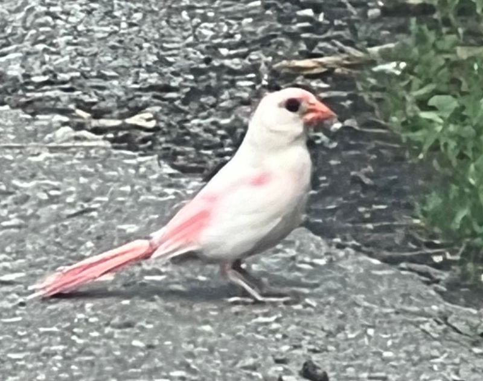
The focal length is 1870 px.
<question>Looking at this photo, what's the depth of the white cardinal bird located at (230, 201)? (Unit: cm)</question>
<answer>114.3 centimetres.</answer>
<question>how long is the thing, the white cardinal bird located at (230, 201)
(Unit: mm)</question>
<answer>210 millimetres.</answer>
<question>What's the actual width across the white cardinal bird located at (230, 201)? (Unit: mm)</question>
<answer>81 millimetres.</answer>
